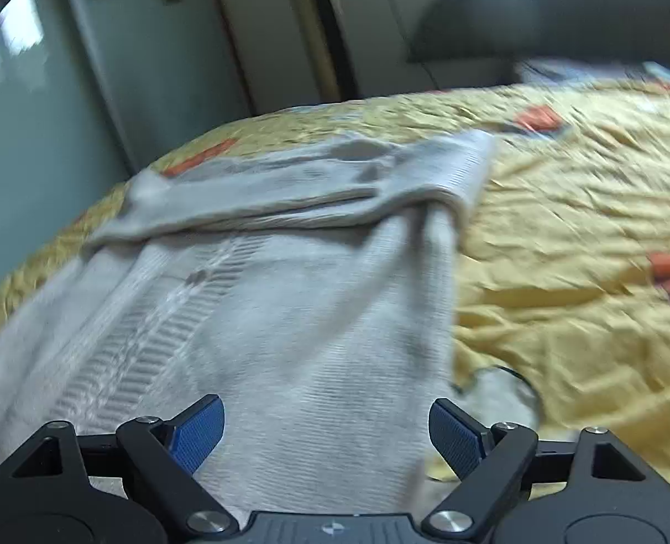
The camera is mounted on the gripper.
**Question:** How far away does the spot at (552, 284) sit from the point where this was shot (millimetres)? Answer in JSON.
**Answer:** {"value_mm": 231}

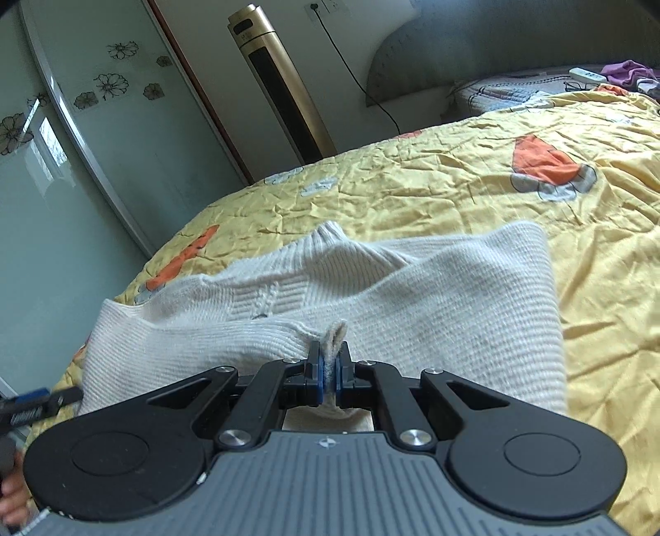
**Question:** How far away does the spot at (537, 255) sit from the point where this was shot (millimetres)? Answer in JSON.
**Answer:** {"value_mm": 150}

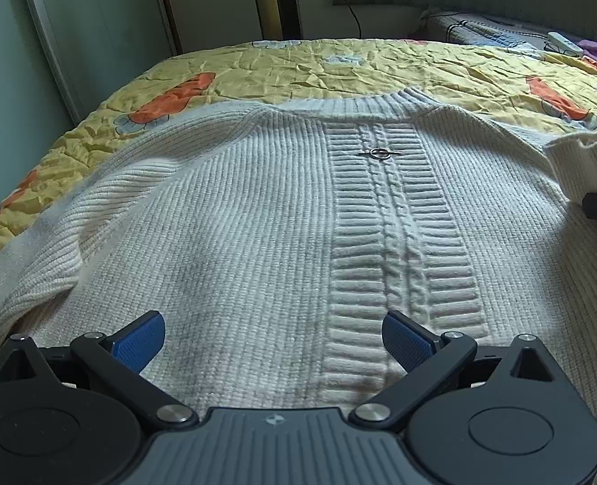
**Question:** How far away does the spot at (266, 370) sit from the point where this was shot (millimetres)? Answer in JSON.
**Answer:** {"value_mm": 156}

